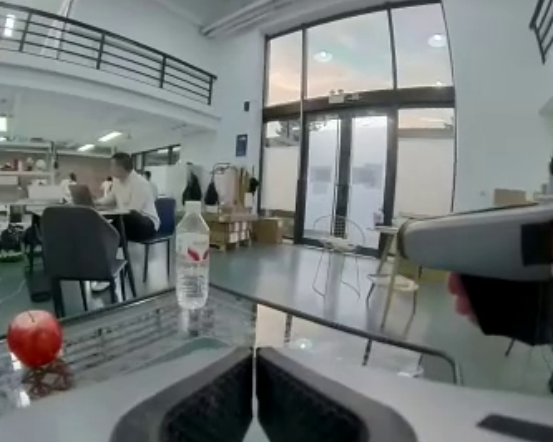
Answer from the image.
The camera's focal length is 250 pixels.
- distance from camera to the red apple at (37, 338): 0.7ft
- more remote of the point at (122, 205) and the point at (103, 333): the point at (122, 205)
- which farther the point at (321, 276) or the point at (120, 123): the point at (120, 123)
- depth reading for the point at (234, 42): 15.7ft
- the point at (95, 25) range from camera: 9.4ft
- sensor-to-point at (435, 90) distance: 10.9ft
